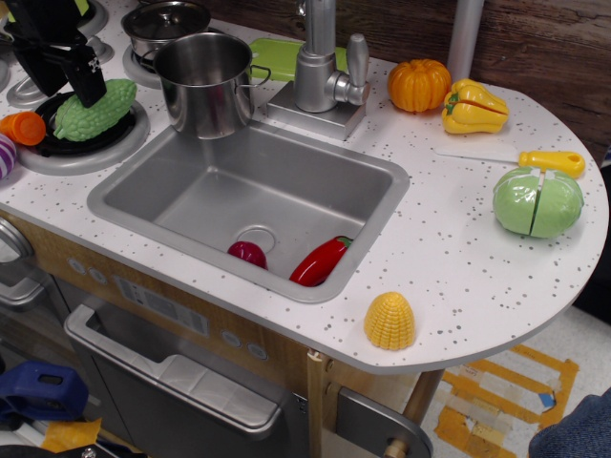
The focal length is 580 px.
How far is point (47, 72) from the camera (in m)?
0.551
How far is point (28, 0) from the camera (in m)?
0.470
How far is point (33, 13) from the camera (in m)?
0.478
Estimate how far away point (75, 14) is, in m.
0.512
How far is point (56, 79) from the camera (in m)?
0.563
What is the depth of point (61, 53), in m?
0.513
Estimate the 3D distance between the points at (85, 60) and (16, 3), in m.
0.066
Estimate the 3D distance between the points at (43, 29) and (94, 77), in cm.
5.7
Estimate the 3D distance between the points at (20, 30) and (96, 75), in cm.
7.0
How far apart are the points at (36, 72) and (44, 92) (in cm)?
2.1
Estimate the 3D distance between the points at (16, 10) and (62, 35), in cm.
3.8
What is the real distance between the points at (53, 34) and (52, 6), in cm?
2.3
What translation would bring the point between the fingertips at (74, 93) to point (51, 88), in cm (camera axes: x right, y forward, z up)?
-2.6, 0.7, 0.6
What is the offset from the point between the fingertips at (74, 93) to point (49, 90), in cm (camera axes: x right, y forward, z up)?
-2.7, 0.6, 0.4
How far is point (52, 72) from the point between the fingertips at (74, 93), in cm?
3.0
